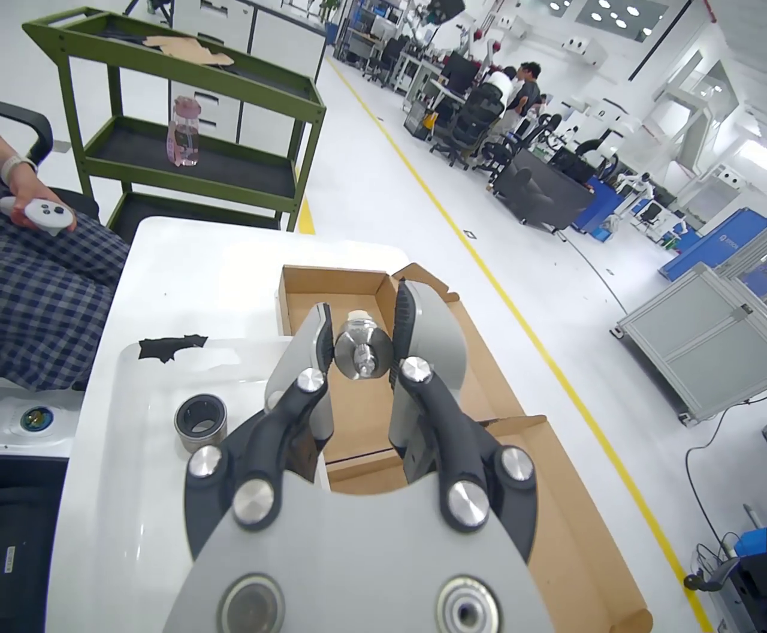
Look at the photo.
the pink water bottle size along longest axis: 8.6 inches.
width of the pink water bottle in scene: 3.6 inches.
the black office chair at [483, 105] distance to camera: 132.0 inches.
